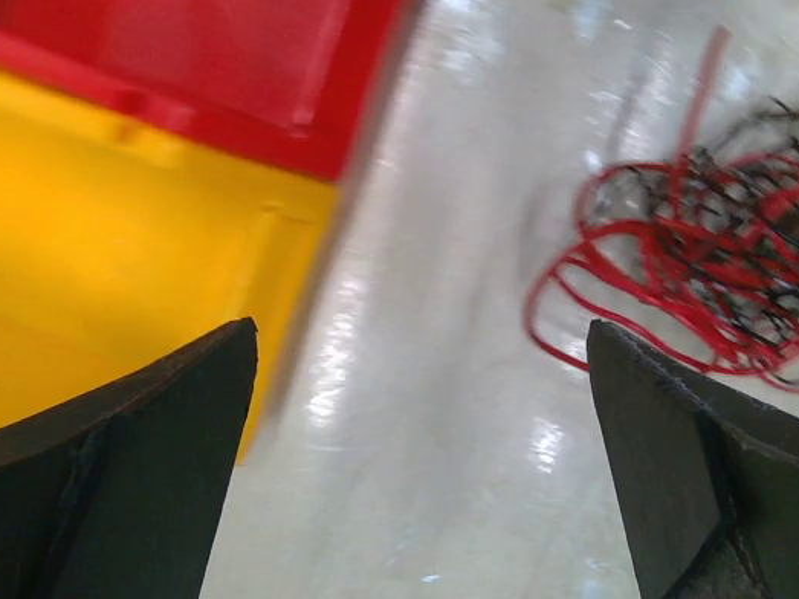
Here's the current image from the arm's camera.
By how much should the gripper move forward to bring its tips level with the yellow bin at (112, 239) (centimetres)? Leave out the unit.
9.1
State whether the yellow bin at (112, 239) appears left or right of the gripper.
left
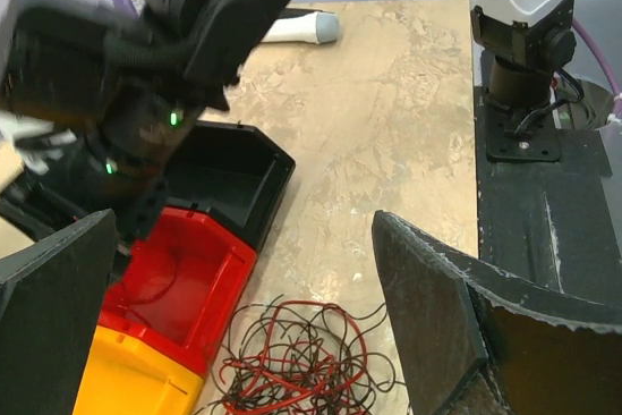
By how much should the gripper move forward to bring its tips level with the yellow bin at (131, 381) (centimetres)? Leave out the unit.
2.8
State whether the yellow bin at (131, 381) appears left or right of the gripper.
left
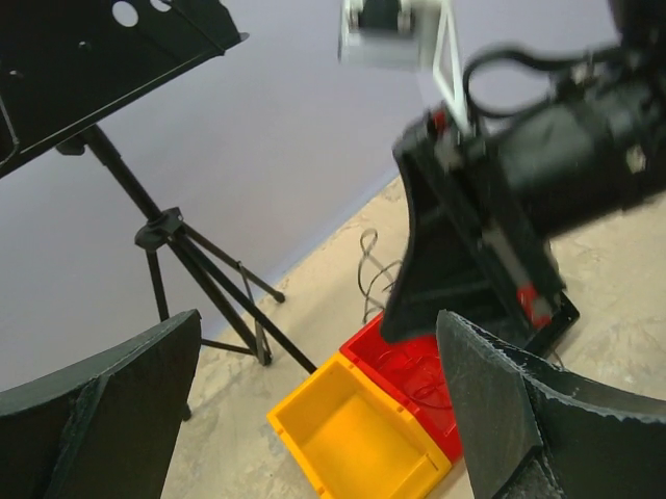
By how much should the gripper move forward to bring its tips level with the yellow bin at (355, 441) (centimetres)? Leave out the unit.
7.9
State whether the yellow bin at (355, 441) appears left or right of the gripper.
right
